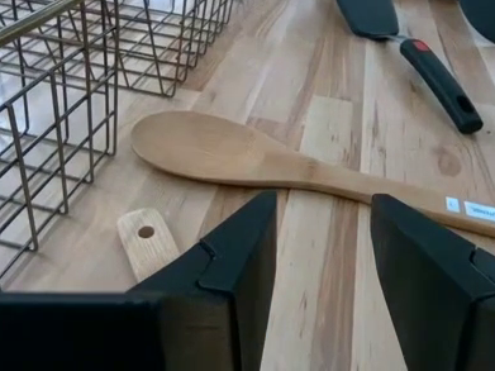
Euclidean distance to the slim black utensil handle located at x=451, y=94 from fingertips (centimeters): 28.8
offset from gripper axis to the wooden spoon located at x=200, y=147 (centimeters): left: 7.2 and down: 4.1
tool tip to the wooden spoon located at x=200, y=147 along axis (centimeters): 17.2
